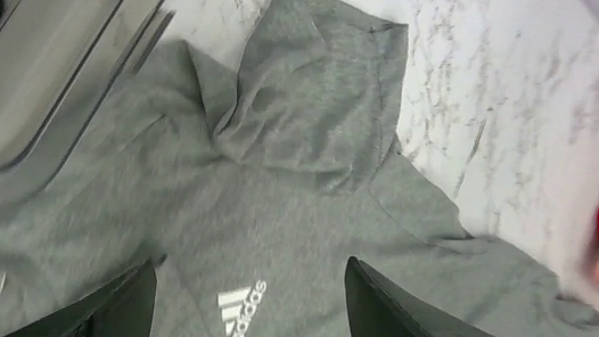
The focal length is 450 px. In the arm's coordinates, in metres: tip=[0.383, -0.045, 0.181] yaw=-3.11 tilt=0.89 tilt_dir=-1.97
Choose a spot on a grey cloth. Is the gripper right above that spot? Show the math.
Grey cloth: at (263, 174)
Going straight down, the gripper lands at: (137, 222)
Gap right in the picture: about 0.095 m
Gap up in the picture: about 0.030 m
Picture right, in the arm's axes = (cos(yaw), sin(yaw)) = (cos(-3.11), sin(-3.11)) = (-1.000, -0.032)
Picture up, in the arm's axes = (-sin(yaw), cos(yaw)) = (0.032, -1.000)
Move = gap right * picture right + gap up * picture up = 0.095 * (-1.000, -0.032) + 0.030 * (0.032, -1.000) = (-0.094, -0.033) m
Goal = tip + move = (0.383, -0.045) + (-0.094, -0.033) = (0.289, -0.078) m
Distance to move = sqrt((-0.094)^2 + (-0.033)^2) = 0.100 m
Lined up (within 0.02 m)? 0.100 >= 0.02, so no
